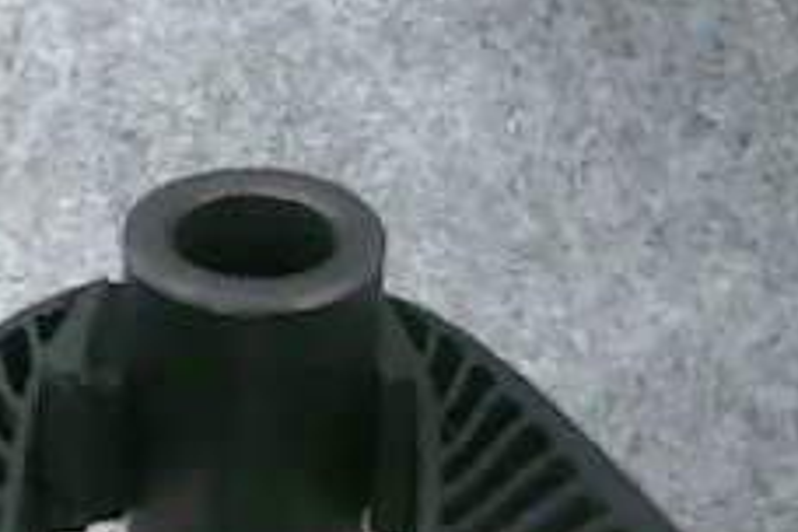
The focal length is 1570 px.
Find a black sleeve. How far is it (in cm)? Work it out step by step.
Pixel: (243, 470)
Edges: (126, 417), (377, 439)
Apparent size = √((377 − 126)² + (439 − 417)²) = 252 px
True size ≈ 2.0 cm
Depth = focal length × true size / apparent size = 1570 × 2.0 / 252 = 12.5 cm
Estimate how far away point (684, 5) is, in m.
0.210
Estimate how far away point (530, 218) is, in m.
0.211
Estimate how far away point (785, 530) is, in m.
0.198
